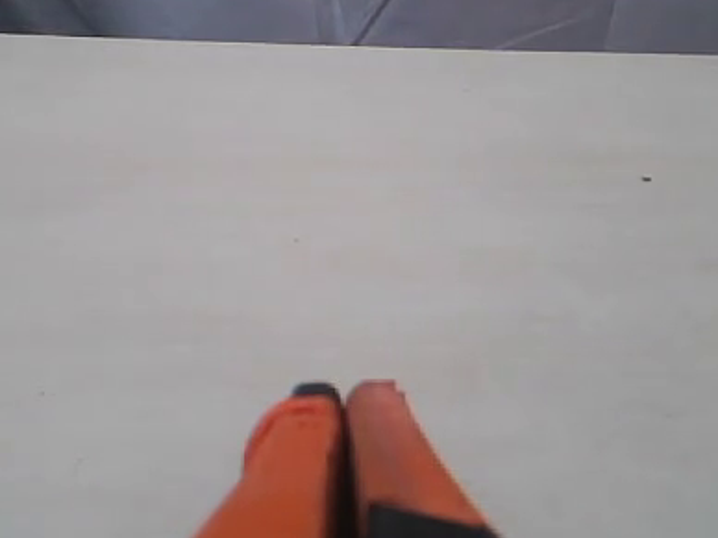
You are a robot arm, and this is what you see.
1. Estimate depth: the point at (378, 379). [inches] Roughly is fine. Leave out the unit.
15
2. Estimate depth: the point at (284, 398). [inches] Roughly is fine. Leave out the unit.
15
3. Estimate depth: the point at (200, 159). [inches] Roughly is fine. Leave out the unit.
21
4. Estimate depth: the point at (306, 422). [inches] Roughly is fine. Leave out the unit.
4
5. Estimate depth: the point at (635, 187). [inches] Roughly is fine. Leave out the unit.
21
